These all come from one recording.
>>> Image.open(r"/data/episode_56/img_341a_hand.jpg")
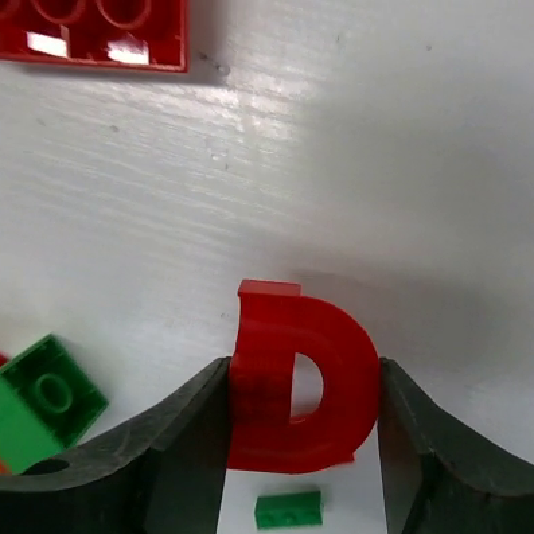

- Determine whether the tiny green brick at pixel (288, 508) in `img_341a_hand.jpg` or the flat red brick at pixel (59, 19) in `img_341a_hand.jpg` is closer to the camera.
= flat red brick
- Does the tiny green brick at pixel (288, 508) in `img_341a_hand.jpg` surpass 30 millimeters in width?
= Nope
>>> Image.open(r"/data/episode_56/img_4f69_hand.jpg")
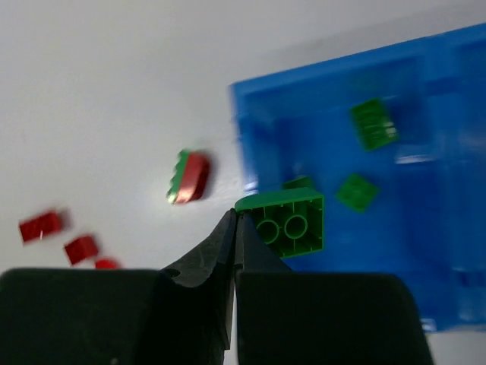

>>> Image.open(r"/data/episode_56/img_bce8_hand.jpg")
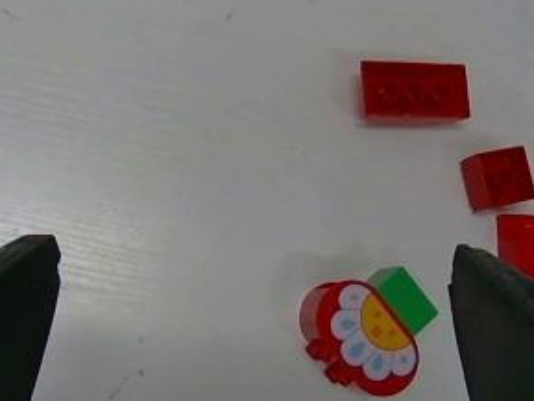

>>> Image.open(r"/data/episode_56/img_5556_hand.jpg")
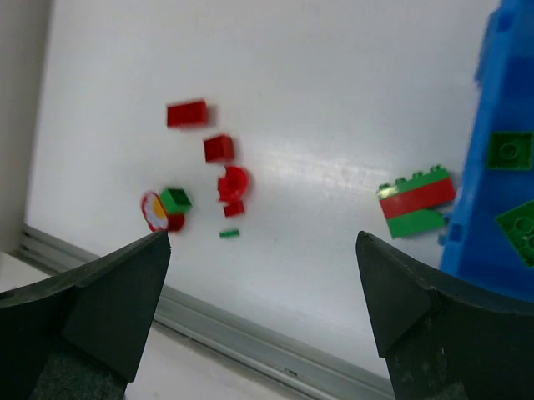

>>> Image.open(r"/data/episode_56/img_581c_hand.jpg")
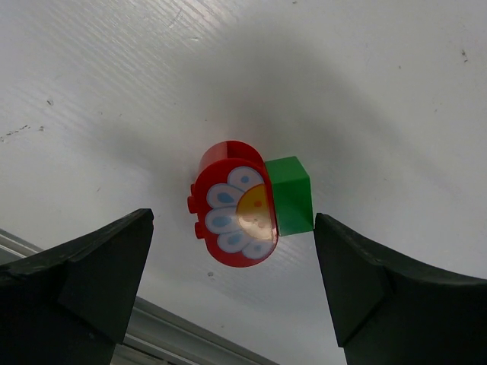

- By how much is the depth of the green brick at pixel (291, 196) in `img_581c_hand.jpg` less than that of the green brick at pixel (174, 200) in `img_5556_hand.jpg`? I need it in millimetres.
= 286
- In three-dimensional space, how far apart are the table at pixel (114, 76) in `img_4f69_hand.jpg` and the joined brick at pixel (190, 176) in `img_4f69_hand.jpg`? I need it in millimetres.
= 184
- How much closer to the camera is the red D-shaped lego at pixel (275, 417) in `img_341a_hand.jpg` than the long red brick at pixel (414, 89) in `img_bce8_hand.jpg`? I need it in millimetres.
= 270
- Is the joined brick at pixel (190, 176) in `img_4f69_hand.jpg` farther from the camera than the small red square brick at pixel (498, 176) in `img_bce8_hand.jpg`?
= Nope
